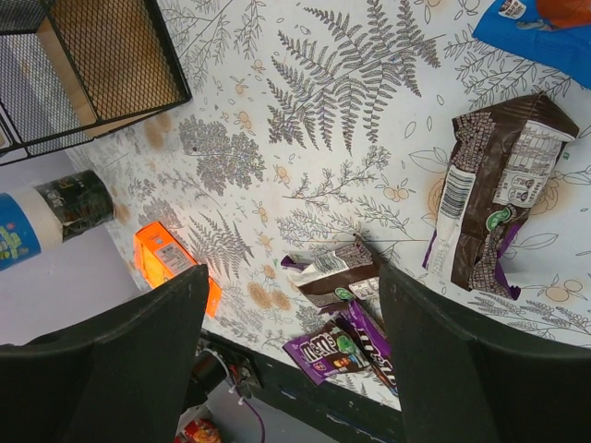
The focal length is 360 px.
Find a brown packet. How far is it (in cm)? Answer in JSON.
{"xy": [508, 149], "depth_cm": 17.7}
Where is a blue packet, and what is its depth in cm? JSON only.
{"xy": [545, 31], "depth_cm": 15.0}
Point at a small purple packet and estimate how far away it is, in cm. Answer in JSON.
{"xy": [327, 353], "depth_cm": 37.7}
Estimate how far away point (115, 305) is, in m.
0.809
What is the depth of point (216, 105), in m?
0.342
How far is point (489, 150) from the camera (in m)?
0.183
